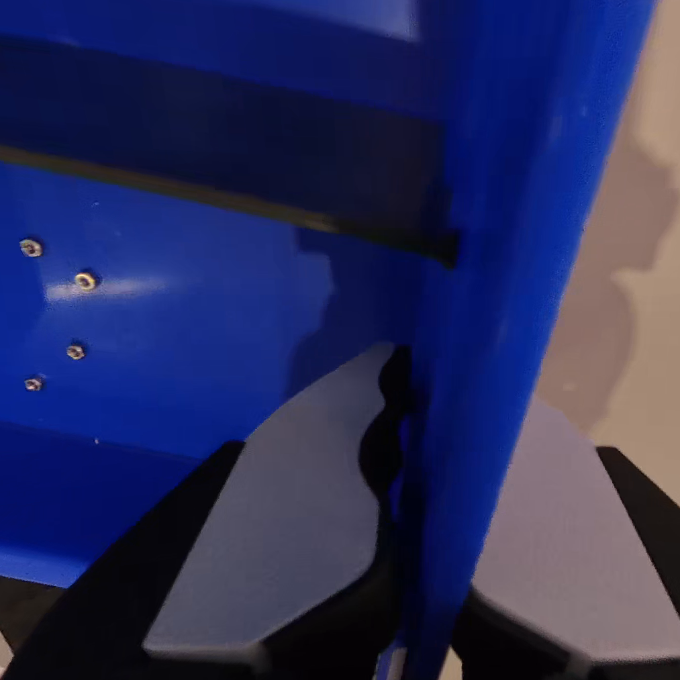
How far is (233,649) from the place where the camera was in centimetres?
6.1

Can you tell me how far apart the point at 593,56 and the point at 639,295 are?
116 millimetres

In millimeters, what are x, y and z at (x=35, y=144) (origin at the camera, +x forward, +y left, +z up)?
(89, 42, 27)

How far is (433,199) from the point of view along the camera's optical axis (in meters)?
0.087

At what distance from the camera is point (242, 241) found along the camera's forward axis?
0.157 metres

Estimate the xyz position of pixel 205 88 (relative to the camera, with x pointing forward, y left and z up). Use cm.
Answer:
(12.4, 2.6, 5.1)

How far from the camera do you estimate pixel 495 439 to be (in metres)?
0.058

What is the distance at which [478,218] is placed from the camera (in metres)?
0.068

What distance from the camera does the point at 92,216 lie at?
16.6cm

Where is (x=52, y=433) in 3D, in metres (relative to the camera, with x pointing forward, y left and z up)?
(0.217, 0.103, -0.036)

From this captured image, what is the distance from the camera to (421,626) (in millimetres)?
70

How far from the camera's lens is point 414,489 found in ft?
0.299

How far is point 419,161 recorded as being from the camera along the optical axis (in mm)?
102
